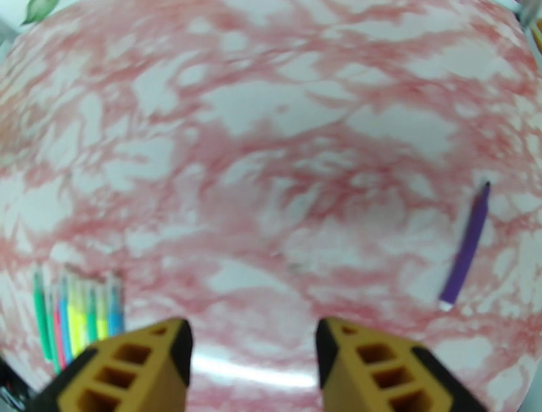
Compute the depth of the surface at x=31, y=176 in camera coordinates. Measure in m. 0.295 m.
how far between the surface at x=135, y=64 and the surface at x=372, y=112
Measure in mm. Just about 265 mm.
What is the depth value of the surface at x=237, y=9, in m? That's 0.274 m.
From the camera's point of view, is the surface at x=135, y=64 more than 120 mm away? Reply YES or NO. YES
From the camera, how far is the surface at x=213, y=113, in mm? It's roughly 254 mm from the lens.
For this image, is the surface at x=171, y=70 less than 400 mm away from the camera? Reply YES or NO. YES
